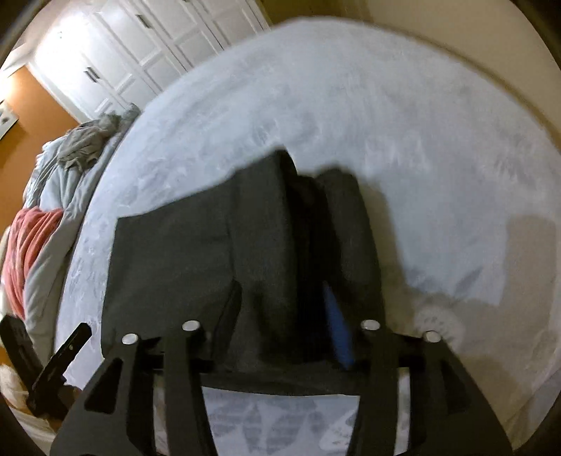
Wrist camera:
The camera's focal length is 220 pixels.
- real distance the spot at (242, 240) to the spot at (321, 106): 21.7 cm
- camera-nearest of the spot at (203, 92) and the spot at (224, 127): The spot at (224, 127)
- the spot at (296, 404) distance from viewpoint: 11.4 cm
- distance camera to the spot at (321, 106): 25.2 cm
